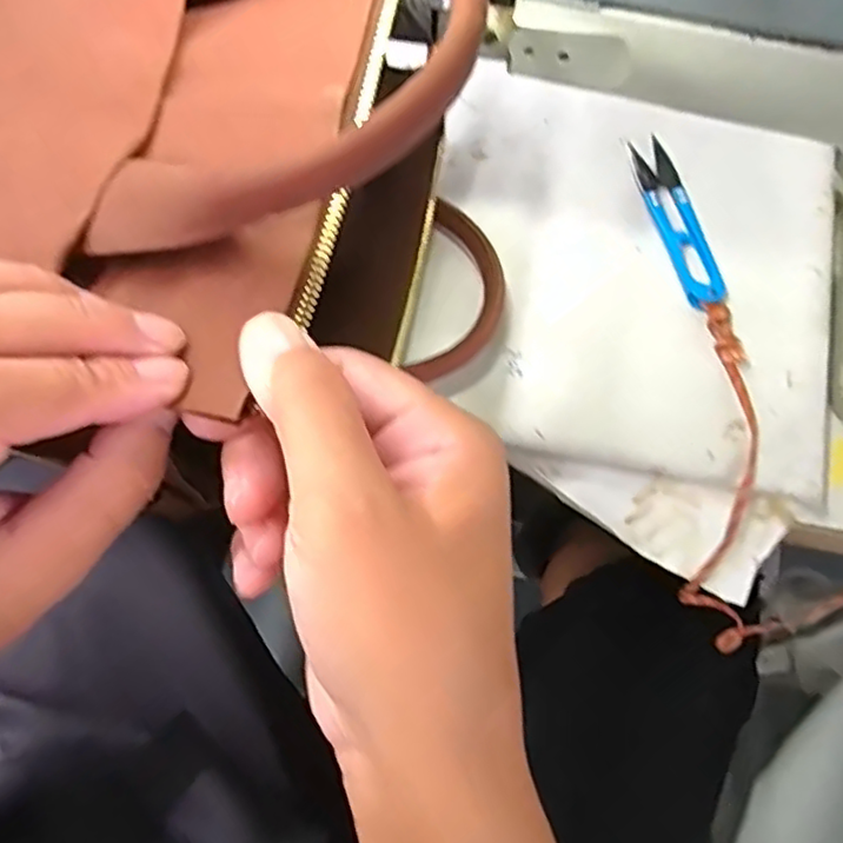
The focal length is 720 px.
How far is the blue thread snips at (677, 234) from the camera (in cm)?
36.1
